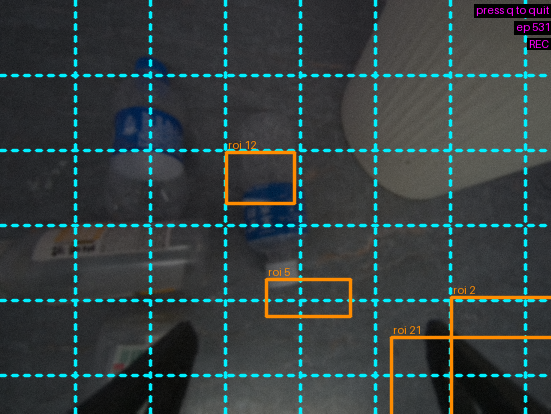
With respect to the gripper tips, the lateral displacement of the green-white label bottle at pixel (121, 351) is 4.9 in to the left.
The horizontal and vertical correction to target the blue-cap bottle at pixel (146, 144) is 5.2 in to the left and 1.6 in up.
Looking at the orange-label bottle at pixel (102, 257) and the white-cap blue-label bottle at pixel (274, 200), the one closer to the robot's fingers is the white-cap blue-label bottle.
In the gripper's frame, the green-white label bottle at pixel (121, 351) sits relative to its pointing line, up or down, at 2.7 in down.
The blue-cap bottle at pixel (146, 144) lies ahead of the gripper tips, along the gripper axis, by 5.5 in.
